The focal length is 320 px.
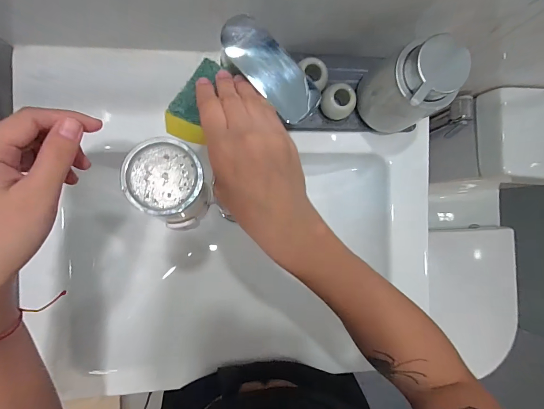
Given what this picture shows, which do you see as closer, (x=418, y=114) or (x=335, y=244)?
(x=335, y=244)

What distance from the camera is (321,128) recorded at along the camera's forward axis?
42.9 centimetres

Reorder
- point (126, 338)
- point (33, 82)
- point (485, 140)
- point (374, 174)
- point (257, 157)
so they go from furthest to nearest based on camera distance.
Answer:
point (485, 140), point (374, 174), point (126, 338), point (33, 82), point (257, 157)

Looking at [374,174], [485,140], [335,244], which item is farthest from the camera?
[485,140]

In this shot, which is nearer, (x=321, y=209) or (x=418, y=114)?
(x=418, y=114)

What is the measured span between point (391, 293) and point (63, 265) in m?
0.388

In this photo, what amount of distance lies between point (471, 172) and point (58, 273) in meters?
0.704

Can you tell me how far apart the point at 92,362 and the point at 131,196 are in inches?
11.25

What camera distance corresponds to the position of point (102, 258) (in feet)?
1.412

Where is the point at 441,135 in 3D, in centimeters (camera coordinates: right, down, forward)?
(34.6, -14.1, 65.3)

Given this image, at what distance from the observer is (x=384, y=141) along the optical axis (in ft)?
1.505

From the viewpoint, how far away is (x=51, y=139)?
20.5cm

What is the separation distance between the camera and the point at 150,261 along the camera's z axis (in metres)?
0.468

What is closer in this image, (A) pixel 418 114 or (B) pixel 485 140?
(A) pixel 418 114

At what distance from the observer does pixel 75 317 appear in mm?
399

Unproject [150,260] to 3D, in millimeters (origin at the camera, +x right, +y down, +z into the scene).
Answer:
(-181, 83, 468)

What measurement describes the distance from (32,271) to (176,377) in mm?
226

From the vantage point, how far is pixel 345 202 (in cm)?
50.6

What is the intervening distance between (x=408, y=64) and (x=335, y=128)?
0.394 ft

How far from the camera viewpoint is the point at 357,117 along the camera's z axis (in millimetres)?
429

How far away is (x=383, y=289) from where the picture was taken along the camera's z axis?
0.896ft

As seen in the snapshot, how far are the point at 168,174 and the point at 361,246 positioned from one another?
33.8 centimetres

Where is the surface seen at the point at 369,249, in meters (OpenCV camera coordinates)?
(0.147, 0.067, 0.480)
